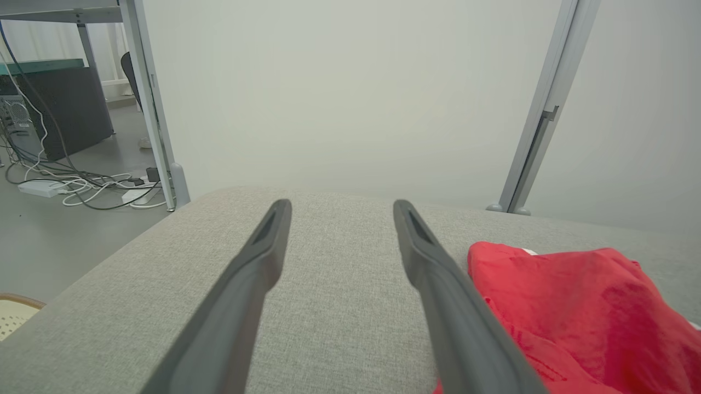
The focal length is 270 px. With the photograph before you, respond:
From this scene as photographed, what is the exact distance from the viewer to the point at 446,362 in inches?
2.41

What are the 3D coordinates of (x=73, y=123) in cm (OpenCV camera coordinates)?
(-155.6, -37.8, 141.8)

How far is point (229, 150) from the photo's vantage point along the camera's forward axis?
0.787 metres

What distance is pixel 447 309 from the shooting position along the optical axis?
0.065 metres

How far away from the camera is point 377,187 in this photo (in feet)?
2.468

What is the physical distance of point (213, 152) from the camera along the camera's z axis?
79.9 cm

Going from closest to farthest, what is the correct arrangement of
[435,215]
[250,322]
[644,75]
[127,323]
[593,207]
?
1. [250,322]
2. [127,323]
3. [435,215]
4. [644,75]
5. [593,207]

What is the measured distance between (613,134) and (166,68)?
112.2 centimetres

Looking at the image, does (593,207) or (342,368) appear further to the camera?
(593,207)

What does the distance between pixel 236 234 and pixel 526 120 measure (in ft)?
2.127

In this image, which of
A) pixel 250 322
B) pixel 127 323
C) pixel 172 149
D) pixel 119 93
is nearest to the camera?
pixel 250 322

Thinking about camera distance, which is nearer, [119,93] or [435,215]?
[435,215]

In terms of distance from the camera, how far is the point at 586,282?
0.761ft

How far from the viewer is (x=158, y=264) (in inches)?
11.39

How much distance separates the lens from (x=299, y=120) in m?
0.707

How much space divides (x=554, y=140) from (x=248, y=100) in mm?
762

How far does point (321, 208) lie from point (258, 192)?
0.441ft

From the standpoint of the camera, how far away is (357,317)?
0.762 ft

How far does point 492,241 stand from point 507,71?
43.1cm

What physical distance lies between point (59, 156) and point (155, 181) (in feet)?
2.394

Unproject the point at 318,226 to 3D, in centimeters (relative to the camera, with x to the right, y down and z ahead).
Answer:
(-4.4, 4.8, 35.6)

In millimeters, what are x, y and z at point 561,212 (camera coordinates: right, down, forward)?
(545, 54, 687)
